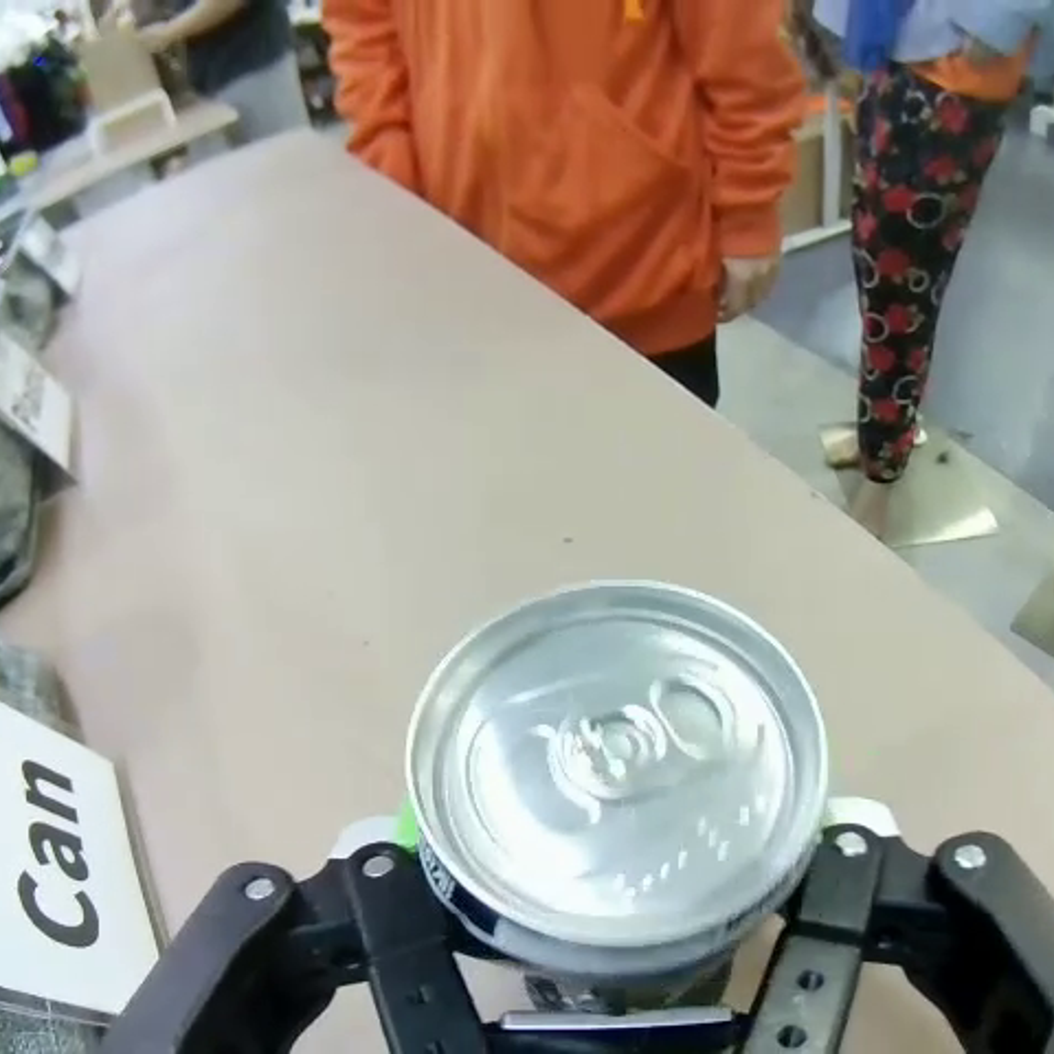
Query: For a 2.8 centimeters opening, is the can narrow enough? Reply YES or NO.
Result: NO.
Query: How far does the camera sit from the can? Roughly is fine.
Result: Roughly 10 centimeters.
